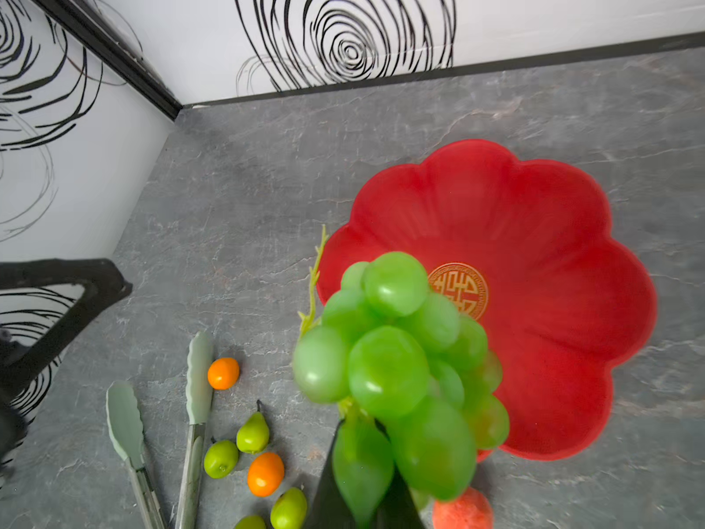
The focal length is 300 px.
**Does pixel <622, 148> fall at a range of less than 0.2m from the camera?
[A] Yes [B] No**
[B] No

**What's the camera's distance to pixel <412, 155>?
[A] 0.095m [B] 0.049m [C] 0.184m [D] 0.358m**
[D] 0.358m

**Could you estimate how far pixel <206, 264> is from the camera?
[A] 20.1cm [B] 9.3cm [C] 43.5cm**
[C] 43.5cm

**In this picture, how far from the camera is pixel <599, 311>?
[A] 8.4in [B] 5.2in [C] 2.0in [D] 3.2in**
[A] 8.4in

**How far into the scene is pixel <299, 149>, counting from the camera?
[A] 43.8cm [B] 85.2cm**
[A] 43.8cm

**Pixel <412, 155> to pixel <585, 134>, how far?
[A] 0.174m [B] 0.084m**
[A] 0.174m

